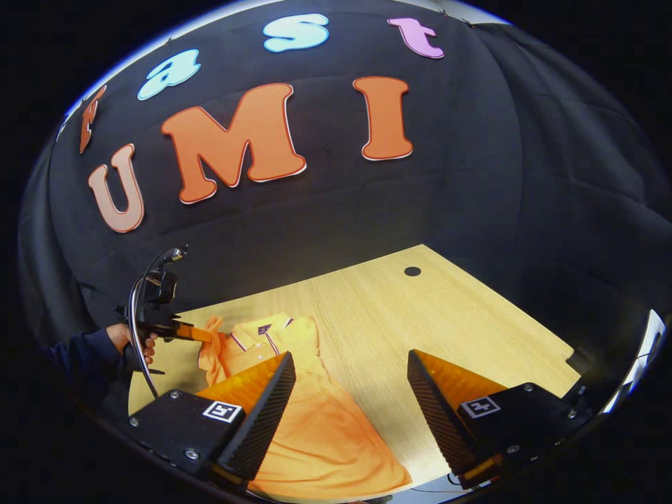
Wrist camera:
Which of these is closer to the viewer: the point at (x=482, y=134) or the shirt at (x=322, y=426)?
=> the shirt at (x=322, y=426)
Which of these is closer to the viewer: the point at (x=474, y=127) or the point at (x=471, y=391)?
=> the point at (x=471, y=391)
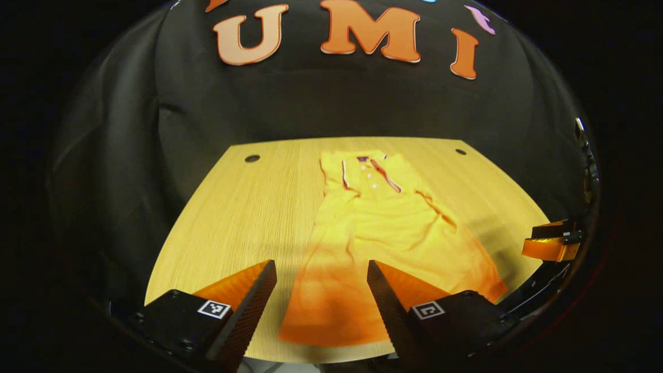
Which of these is closer to the viewer: the black cloth wall at (x=321, y=101) or the yellow-orange polo shirt at (x=379, y=228)?
=> the yellow-orange polo shirt
Which of these is closer to the viewer: the point at (x=300, y=49) or the point at (x=306, y=249)?
=> the point at (x=306, y=249)
